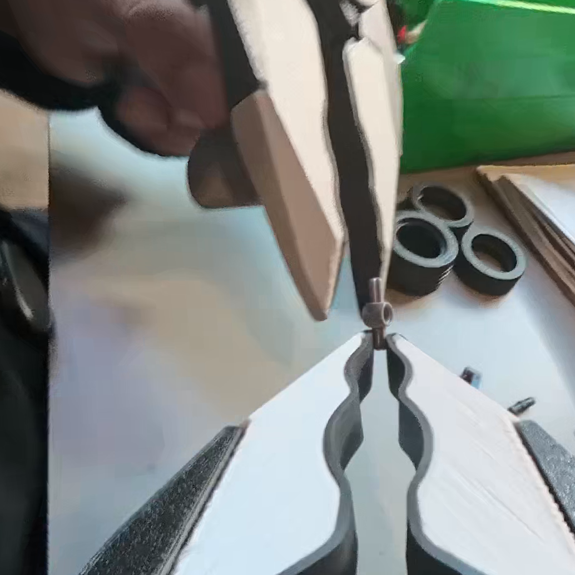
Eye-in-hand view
Input: Figure out whether point 201,472 or point 430,299 is nearer the camera. Answer in a sentence.
Output: Of point 430,299 and point 201,472, the lower depth value goes to point 201,472.
Input: Tell me the distance from the viewpoint to the small grey pin near 376,311. Answer in a sentence.
Output: The small grey pin near 376,311 has a depth from the camera of 5.7 in.
Input: what depth is point 333,480 at
Answer in a sentence.
Output: The picture puts point 333,480 at a depth of 3.0 in.
Input: Which one is more distant from the lens: point 553,83 or point 185,48? Answer in a sentence.
Output: Of point 553,83 and point 185,48, the more remote from the camera is point 553,83.
Input: What is the distance between the small grey pin near 376,311 and point 401,557, measured point to point? Answer in a sentence.
Output: As the crow flies, the small grey pin near 376,311 to point 401,557 is 3.7 in.
Input: Which one is farther, camera-wise: point 401,557 or point 506,406? Answer in a sentence.
Output: From the camera's viewpoint, the farther of point 401,557 and point 506,406 is point 506,406.
Input: Now find how far point 506,406 is from point 553,83. Answer in a sentence.
Output: distance from point 553,83 to point 506,406 is roughly 8.8 in
